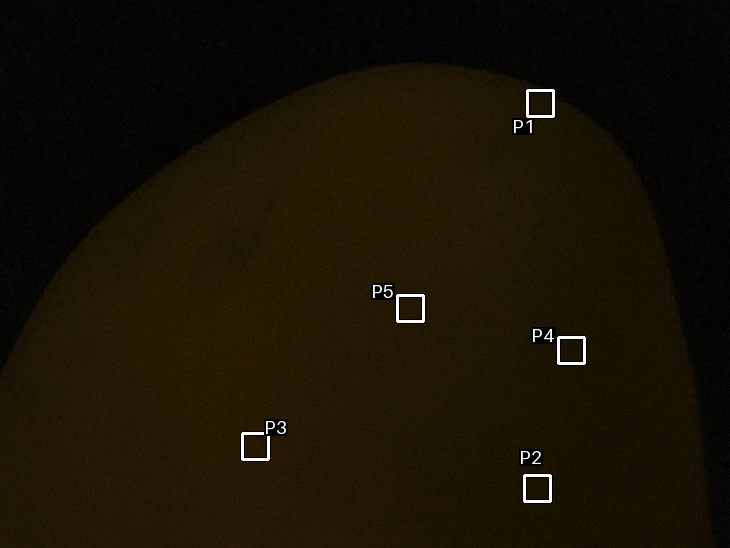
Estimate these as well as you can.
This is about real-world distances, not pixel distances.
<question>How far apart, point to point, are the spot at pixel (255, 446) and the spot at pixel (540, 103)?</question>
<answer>Roughly 1.4 inches.</answer>
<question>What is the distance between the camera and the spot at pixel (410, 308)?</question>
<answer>Roughly 2.8 inches.</answer>
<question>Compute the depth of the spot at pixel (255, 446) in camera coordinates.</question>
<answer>Roughly 2.7 inches.</answer>
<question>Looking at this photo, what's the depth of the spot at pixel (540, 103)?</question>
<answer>Roughly 3.4 inches.</answer>
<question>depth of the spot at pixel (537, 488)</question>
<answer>Roughly 2.8 inches.</answer>
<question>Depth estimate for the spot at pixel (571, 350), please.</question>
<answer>Roughly 3.0 inches.</answer>
